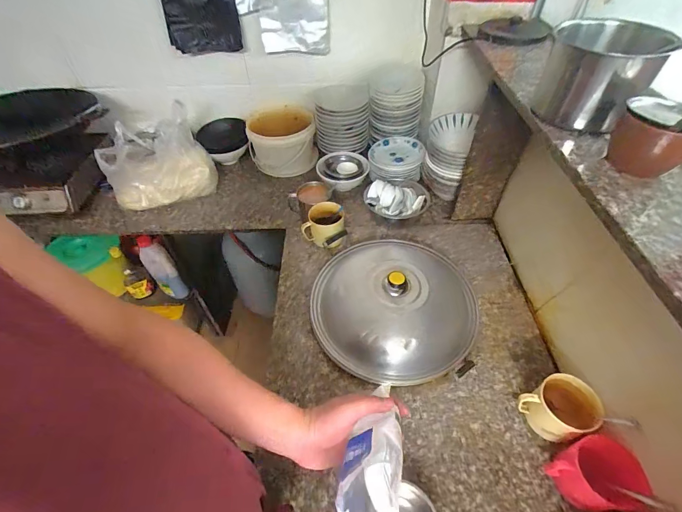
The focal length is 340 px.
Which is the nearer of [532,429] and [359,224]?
[532,429]

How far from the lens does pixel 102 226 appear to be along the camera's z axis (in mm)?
1064

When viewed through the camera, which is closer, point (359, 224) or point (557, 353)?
point (557, 353)

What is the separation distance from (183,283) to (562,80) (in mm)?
1262

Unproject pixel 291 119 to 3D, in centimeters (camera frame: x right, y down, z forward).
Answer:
(-18.5, -51.2, 126.9)

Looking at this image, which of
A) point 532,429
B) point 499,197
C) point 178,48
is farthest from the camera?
point 178,48

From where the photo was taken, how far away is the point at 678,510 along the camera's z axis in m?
0.474

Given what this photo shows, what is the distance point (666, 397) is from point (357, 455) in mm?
530

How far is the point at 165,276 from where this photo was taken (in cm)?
125.3

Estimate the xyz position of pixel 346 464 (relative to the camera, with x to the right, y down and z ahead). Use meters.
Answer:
(0.007, 0.239, 0.387)

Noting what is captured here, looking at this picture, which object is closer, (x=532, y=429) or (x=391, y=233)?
(x=532, y=429)

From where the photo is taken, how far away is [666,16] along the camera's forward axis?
94.6 centimetres

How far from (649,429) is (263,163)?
3.849 ft

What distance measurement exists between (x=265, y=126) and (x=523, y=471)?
4.226 ft

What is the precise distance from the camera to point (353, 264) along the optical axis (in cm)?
84.4

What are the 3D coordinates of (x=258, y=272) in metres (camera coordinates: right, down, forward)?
(-0.344, 0.071, 1.414)

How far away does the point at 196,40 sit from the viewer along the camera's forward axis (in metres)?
1.079

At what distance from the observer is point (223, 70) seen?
1.168 metres

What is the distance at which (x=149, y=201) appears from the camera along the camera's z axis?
1072mm

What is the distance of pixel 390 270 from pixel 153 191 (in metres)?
0.788

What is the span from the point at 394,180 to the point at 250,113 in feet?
2.071

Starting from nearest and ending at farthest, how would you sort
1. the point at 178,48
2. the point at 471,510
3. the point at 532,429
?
the point at 471,510 < the point at 532,429 < the point at 178,48

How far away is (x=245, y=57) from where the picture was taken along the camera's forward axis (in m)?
1.135
